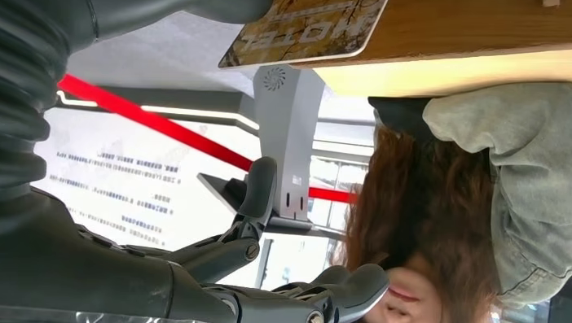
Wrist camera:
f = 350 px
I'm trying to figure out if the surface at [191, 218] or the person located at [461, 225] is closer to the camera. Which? The person located at [461, 225]
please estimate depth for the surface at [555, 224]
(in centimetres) 42.7 centimetres
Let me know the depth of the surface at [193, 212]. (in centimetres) 278.5 centimetres
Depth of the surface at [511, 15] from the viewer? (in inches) 4.0 inches
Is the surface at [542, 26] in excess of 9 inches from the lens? No
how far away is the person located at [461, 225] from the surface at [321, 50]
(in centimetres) 52.0 centimetres
